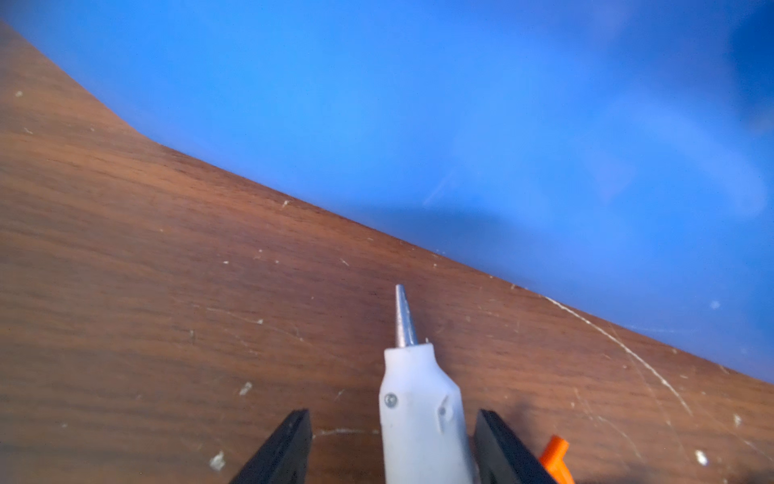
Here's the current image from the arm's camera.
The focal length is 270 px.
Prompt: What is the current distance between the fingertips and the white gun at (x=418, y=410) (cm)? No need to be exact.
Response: 2

